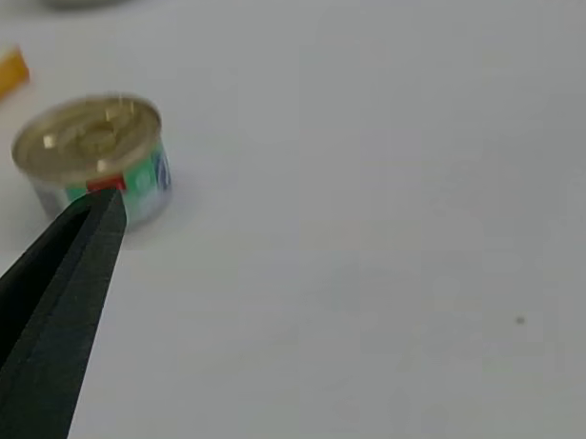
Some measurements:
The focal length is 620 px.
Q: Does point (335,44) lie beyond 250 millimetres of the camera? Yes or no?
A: Yes
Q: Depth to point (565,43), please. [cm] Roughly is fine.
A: 39 centimetres
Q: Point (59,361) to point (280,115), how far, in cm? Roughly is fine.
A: 26 centimetres
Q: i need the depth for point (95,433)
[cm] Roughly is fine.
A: 21 centimetres
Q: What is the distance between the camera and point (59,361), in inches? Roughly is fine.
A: 4 inches
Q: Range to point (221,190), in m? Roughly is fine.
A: 0.30 metres
